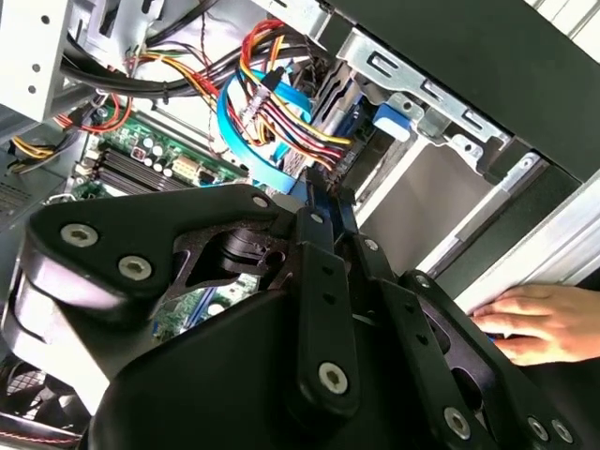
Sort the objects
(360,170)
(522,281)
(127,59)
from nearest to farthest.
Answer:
(360,170), (127,59), (522,281)

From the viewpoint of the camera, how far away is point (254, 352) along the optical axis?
7.1cm

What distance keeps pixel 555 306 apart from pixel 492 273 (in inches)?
2.75

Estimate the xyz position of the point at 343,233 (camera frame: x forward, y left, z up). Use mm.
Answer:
(132, -16, -4)

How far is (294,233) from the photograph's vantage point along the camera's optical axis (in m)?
0.11

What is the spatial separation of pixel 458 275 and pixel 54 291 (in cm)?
17.7

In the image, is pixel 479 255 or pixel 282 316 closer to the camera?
pixel 282 316

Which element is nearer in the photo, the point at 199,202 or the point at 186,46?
the point at 199,202

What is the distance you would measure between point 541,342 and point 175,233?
44.3 centimetres

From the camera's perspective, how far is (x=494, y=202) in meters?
0.17

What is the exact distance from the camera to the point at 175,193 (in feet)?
0.31

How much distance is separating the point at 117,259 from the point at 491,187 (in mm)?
163

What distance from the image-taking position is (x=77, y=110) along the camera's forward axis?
0.889ft

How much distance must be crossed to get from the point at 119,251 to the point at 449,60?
0.13m

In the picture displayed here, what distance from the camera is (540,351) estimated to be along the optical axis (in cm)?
39.8

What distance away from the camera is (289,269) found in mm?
99

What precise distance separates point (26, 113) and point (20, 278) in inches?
5.01

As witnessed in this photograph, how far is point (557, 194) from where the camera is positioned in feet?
0.54

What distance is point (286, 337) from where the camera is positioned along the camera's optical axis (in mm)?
78

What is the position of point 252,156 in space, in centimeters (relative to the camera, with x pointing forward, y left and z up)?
(14.8, 1.8, 2.7)

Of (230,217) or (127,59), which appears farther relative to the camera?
(127,59)

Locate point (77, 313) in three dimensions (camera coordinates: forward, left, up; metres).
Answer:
(0.067, 0.040, -0.016)

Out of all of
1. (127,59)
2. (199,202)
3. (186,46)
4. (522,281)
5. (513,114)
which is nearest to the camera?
(199,202)
